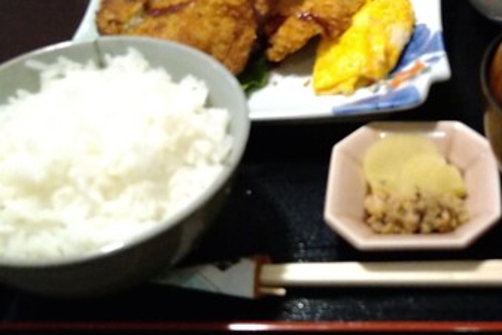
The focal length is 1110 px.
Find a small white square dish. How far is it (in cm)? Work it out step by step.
Location: (450, 149)
Endpoints: (326, 194), (498, 179)
Apparent size = sqrt((498 - 326)**2 + (194 - 179)**2) = 173 px
Real size ~ 8.2 cm
Depth = focal length * real size / apparent size = 1110 * 8.2 / 173 = 52.6 cm
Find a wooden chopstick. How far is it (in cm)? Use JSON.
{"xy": [475, 273], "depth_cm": 49.9}
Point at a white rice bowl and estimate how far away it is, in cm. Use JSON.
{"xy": [87, 160], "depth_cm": 50.1}
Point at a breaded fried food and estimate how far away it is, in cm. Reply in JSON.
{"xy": [225, 3], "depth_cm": 61.2}
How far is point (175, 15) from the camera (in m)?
0.611
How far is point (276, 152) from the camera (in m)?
0.579
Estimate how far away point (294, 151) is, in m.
0.579
